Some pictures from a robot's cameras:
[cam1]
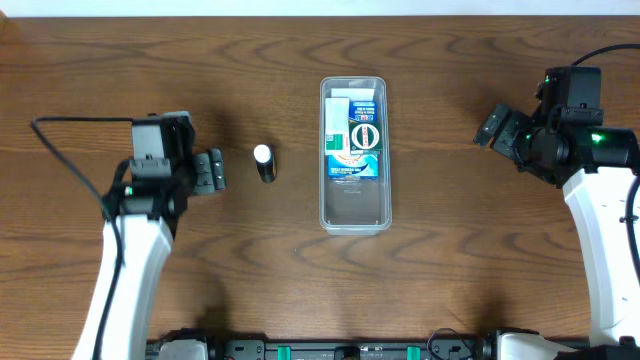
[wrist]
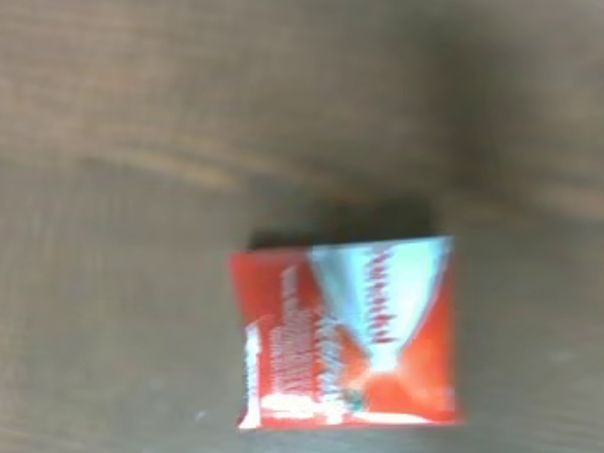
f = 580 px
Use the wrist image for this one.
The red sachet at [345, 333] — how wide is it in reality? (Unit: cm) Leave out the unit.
7.8
